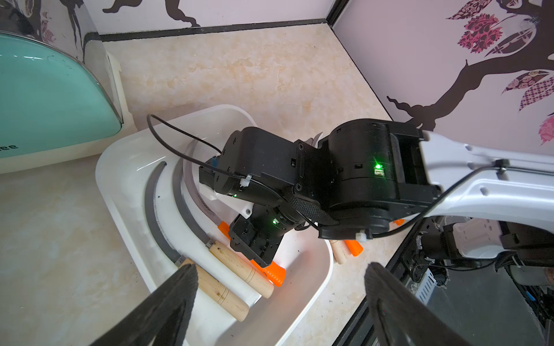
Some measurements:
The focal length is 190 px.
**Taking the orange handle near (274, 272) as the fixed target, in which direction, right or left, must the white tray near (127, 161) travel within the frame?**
Right.

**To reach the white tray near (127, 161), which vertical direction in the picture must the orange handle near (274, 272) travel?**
Up.

